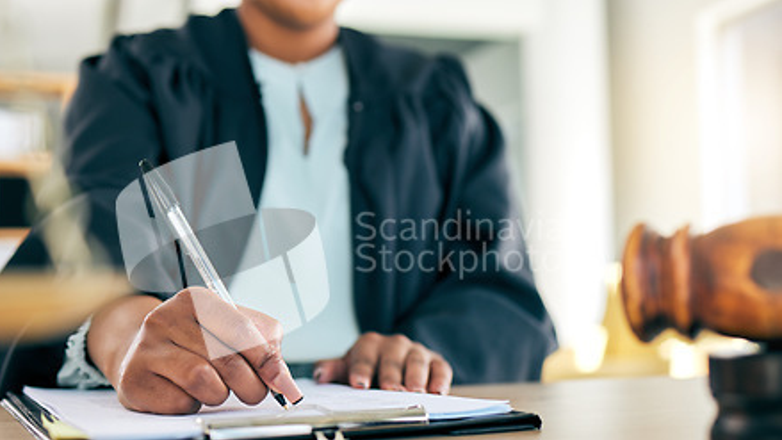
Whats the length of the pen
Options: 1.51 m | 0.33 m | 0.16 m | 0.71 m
0.16 m
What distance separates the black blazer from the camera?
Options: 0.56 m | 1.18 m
1.18 m
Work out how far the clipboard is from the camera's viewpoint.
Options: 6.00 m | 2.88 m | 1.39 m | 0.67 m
0.67 m
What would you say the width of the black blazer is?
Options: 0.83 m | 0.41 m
0.41 m
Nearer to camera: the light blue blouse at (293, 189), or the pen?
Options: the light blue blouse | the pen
the pen
